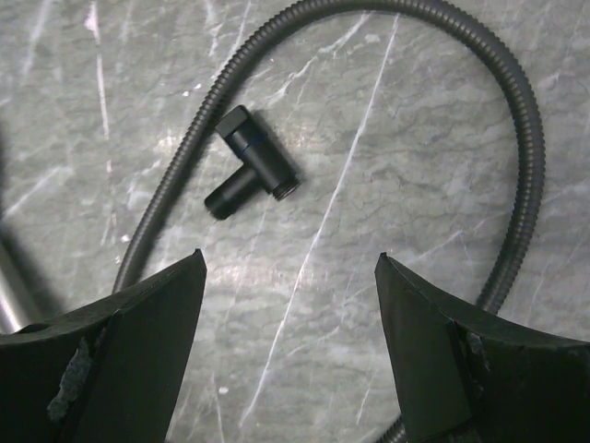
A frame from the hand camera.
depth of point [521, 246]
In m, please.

Depth: 0.220 m.

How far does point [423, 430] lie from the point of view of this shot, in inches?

The depth is 3.7 in.

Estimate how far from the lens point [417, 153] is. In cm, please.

The depth is 23.1 cm.

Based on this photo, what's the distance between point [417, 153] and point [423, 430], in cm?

Straight line: 17.4 cm.

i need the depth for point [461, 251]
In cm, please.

It's about 23.4 cm away.

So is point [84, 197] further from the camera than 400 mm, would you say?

No

